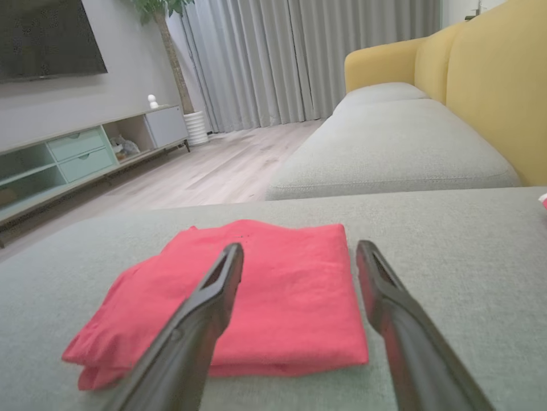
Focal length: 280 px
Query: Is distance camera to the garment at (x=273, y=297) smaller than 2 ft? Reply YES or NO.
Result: YES
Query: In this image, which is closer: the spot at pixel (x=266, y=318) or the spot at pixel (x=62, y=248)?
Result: the spot at pixel (x=266, y=318)
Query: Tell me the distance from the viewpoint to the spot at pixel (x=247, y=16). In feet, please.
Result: about 11.3 ft
